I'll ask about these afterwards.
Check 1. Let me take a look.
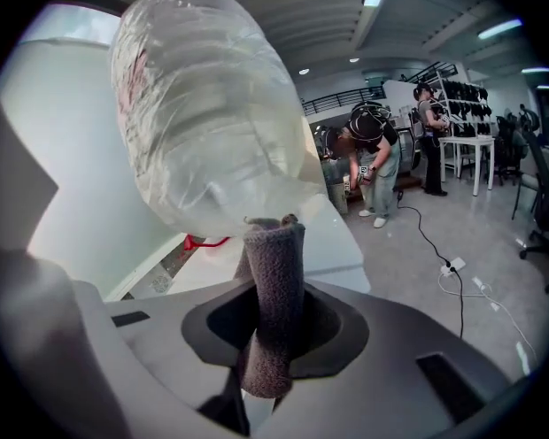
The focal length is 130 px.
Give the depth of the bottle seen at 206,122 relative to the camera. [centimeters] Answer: About 8.8 cm.
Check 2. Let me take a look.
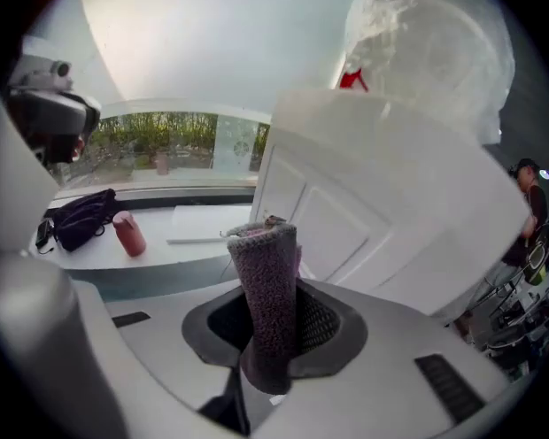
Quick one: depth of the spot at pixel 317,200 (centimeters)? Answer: About 13.4 cm.
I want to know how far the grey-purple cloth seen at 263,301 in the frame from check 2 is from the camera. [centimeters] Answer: About 6.9 cm.
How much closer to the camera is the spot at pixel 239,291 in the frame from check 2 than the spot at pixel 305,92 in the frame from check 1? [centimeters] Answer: 362.4 cm.
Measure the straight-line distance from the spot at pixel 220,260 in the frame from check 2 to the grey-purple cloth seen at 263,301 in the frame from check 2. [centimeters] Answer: About 43.6 cm.
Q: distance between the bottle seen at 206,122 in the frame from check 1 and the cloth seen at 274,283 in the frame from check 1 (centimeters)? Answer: About 13.0 cm.
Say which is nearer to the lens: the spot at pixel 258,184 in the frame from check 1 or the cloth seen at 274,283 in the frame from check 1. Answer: The cloth seen at 274,283 in the frame from check 1.
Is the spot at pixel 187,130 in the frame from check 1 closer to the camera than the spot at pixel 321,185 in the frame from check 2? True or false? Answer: True.
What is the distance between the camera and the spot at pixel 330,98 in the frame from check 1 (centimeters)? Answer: About 370.8 cm.
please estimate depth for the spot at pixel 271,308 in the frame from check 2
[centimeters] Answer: About 7.0 cm.
